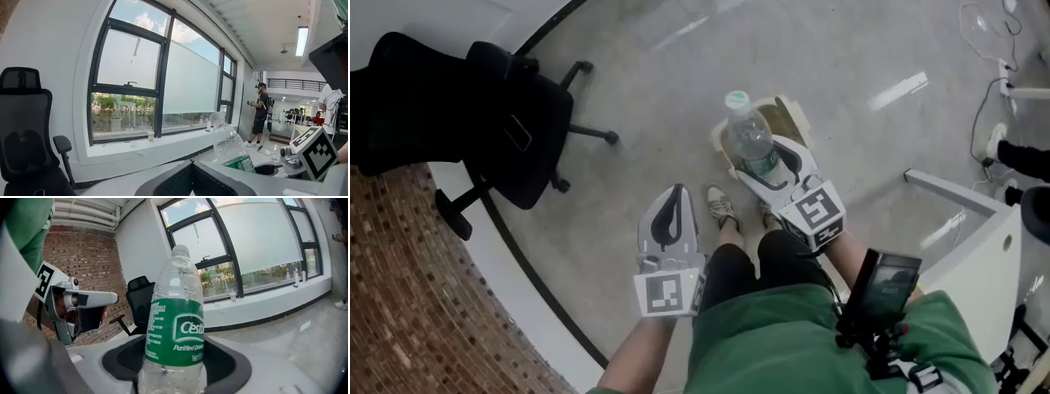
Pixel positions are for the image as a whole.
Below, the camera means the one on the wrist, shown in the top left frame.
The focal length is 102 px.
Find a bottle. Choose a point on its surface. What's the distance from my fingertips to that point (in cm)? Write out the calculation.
Where the fingertips would meet: at (196, 158), depth: about 11.0 cm
Bottle: at (229, 144), depth: about 18.5 cm
Forward = object depth - fingertip depth = 18.5 - 11.0 = 7.5 cm
Right of the fingertips: about 6.9 cm
Down from the fingertips: about 0.9 cm
Total distance = sqrt(forward^2 + right^2 + down^2) = sqrt(7.5^2 + 6.9^2 + 0.9^2) = 10.2 cm
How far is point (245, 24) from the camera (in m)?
1.692
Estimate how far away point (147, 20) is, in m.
1.149
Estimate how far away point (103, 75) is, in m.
0.944
